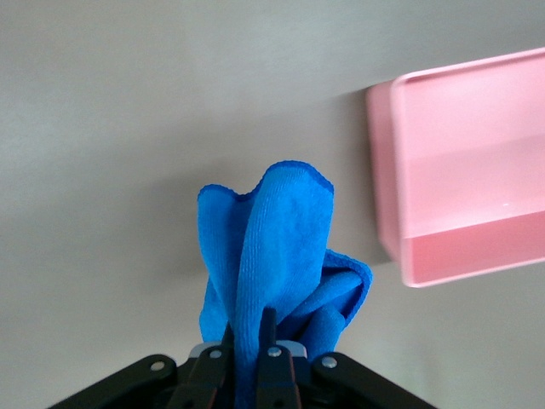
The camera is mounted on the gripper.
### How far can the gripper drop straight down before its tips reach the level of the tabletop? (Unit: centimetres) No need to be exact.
28cm

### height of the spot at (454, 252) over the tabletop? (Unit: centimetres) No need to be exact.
4cm

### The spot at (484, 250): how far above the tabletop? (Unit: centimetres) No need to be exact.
4cm

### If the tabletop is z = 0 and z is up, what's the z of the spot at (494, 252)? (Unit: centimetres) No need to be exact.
5cm

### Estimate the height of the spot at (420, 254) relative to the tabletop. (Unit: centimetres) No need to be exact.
3cm

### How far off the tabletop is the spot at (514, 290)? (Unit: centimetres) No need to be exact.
0cm

